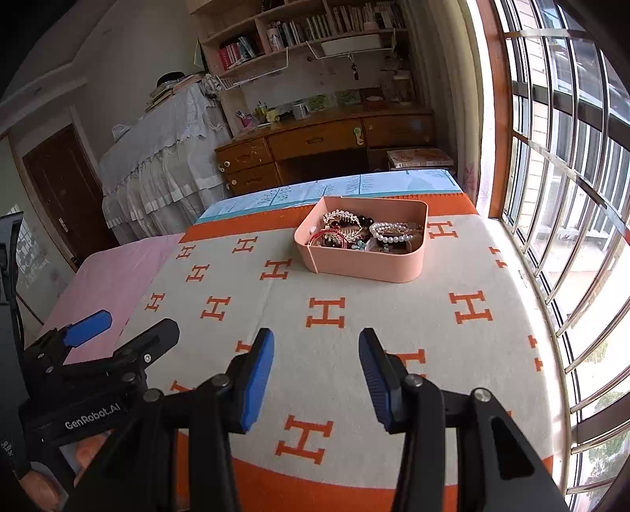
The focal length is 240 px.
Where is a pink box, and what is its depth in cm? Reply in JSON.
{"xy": [329, 260], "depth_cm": 31.1}
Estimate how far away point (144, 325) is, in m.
0.355
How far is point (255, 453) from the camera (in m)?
0.180
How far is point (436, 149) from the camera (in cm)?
85.2
